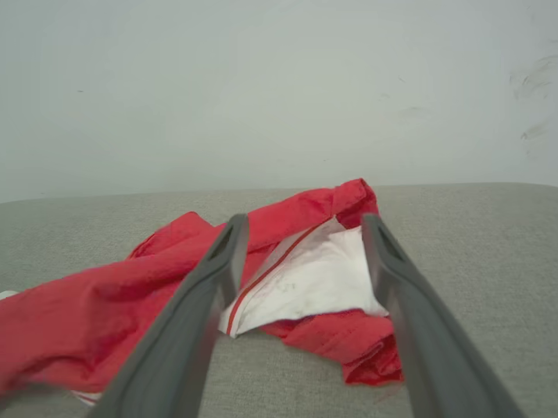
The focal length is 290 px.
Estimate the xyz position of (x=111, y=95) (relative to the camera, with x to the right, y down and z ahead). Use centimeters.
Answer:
(-33.4, -22.8, 58.7)

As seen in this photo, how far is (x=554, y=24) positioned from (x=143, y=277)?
0.628 metres

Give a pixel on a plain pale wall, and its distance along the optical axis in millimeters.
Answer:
(280, 87), 511 millimeters

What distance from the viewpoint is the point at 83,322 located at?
198 millimetres

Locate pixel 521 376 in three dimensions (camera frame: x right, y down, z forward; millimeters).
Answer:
(151, 106, 160)

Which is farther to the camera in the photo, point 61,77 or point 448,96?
point 61,77

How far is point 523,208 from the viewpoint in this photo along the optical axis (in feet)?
0.997

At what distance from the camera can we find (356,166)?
1.815 feet

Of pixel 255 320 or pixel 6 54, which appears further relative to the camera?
pixel 6 54

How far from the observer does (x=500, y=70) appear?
1.370 ft

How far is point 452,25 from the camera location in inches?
16.03

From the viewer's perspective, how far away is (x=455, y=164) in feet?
1.662

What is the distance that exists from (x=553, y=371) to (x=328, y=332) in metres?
0.147

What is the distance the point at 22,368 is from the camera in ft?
0.623

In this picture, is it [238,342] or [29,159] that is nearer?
[238,342]

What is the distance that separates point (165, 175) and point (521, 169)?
2.362ft

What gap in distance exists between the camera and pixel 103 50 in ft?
1.787

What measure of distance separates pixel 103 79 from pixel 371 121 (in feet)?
1.726
